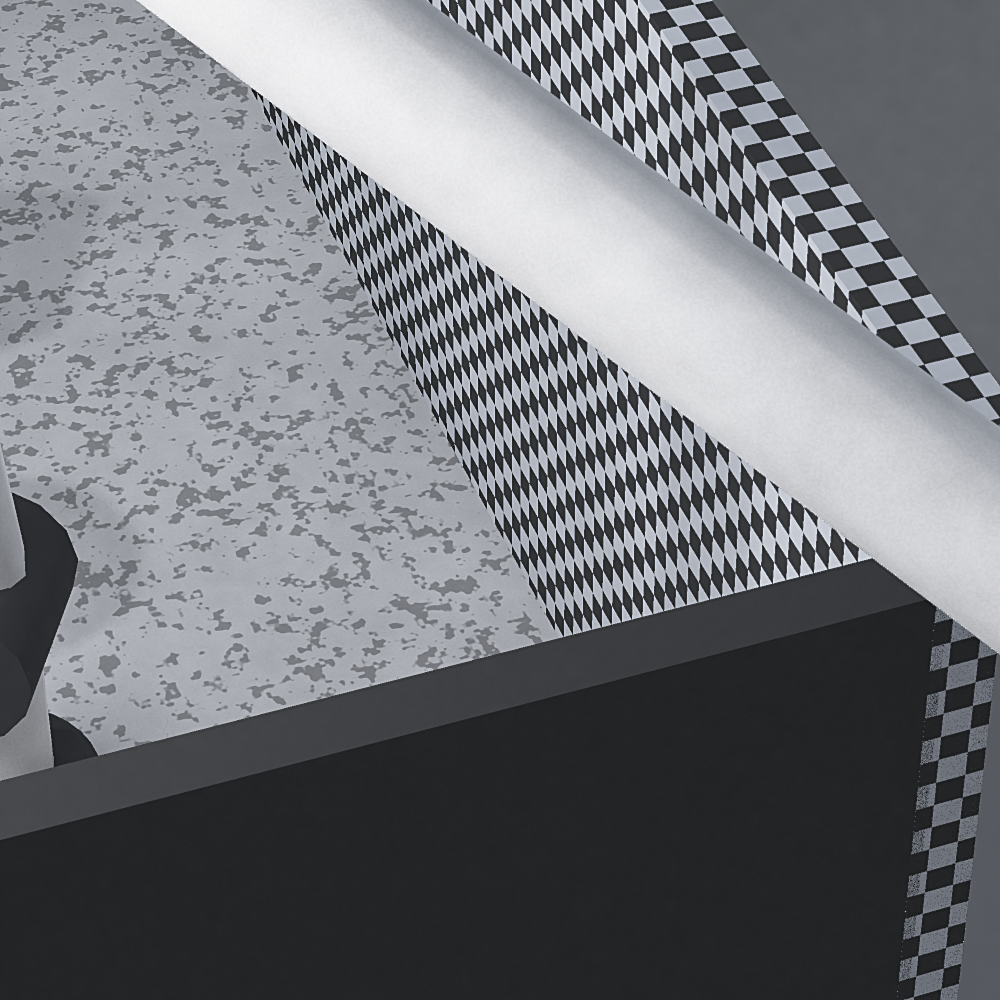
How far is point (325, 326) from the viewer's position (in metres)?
1.495

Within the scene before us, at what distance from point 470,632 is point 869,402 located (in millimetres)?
485

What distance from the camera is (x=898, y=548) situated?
0.892m

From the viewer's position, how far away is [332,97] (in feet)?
3.022

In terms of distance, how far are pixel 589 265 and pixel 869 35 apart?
199.6 centimetres

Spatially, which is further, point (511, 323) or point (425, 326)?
point (425, 326)

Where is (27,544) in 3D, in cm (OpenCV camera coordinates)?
(-15.0, 1.4, 120.3)

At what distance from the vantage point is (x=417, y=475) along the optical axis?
142.6cm

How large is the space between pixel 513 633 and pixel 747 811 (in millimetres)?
341

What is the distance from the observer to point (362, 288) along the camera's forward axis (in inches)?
59.59

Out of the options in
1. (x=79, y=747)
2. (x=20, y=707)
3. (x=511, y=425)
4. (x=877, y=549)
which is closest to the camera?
(x=877, y=549)

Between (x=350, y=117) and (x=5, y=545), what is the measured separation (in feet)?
0.996

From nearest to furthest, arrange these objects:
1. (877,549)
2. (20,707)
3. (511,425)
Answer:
1. (877,549)
2. (20,707)
3. (511,425)

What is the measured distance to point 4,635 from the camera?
117.5cm

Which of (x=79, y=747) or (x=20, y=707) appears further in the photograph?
(x=79, y=747)

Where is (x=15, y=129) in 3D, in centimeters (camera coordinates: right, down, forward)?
(-20.5, -15.6, 159.7)

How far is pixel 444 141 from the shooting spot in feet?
2.992

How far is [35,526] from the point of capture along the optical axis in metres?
1.210

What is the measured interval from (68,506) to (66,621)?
0.063m

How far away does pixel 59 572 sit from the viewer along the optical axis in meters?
1.213

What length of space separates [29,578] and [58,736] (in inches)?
3.62

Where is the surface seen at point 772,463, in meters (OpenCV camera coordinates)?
(0.065, -0.009, 0.902)

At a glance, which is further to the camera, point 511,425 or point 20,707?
point 511,425
